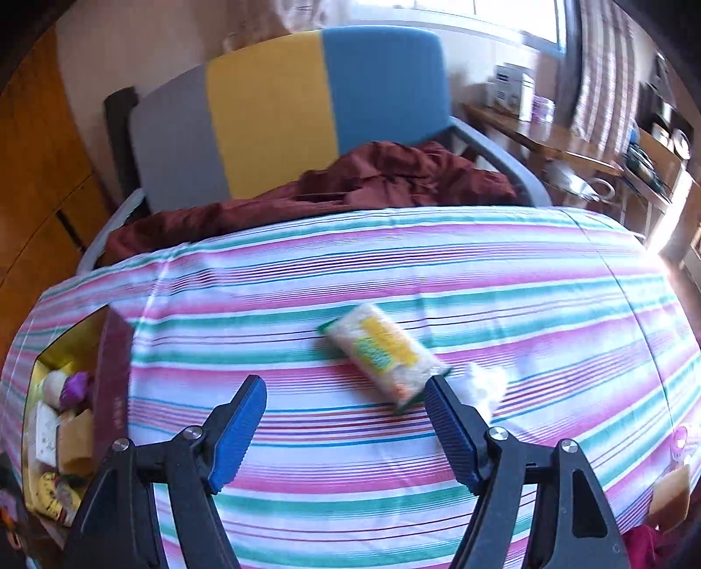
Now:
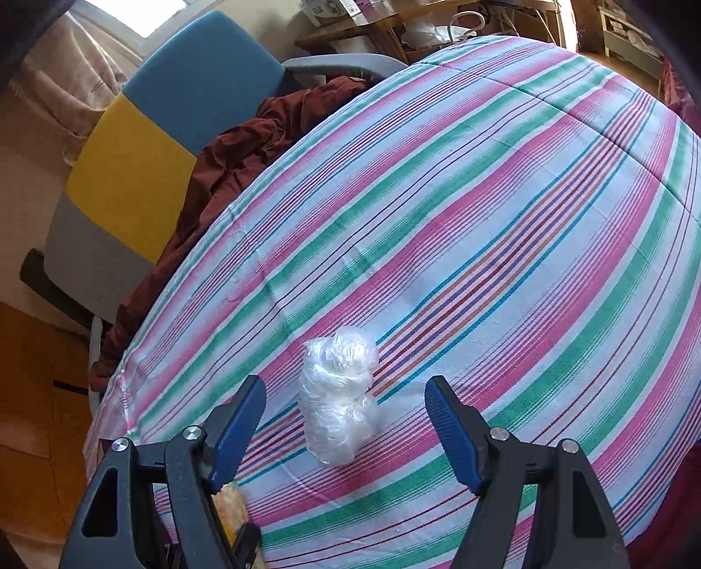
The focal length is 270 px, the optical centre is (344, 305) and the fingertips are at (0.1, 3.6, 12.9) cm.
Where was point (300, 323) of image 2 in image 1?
[444, 345]
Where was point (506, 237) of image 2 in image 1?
[576, 367]
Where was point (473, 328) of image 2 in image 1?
[547, 406]
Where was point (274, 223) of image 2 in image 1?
[437, 258]
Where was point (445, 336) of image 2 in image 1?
[532, 403]
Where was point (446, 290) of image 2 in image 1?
[540, 378]
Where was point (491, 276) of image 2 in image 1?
[563, 384]
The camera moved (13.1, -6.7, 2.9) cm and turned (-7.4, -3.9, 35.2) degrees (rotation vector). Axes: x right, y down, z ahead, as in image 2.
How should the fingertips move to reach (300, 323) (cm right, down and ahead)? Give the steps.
Same point in image 1: (444, 345)
Lens distortion: small
With the camera's turn undone = (444, 345) rotated by (7.4, 3.9, -35.2) degrees = (459, 240)
Shift in x = 459 - 300 = 159 px
Pixels from centre = 459 - 344 = 115 px
Depth = (focal length * move right - pixels from centre * move ahead) / shift = (270 * 13.1 - 115 * 2.9) / 159 = (3537 - 333.5) / 159 = 3203.5 / 159 = 20.1 cm
Right of the camera = (x - centre x) * depth / focal length = (300 - 344) * 20.1 / 270 = -3.3 cm
Down from the camera = (y - centre y) * depth / focal length = (323 - 305) * 20.1 / 270 = 1.3 cm
Offset = (right, down, depth) - fingertips = (-3.3, 1.3, 20.1) - (0.1, 3.6, 12.9) = (-3.4, -2.3, 7.2) cm
Would closing now pinch that exact spot? no
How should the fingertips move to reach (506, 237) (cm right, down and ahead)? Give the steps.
Same point in image 1: (576, 367)
Lens distortion: too large to triangulate
Depth by eye ~ 14.2 cm
Right of the camera ~ 10.0 cm
Down from the camera ~ -4.2 cm
Offset = (right, down, depth) - fingertips = (10.0, -4.2, 14.2) - (0.1, 3.6, 12.9) = (9.9, -7.8, 1.3) cm
Would closing now pinch that exact spot? no
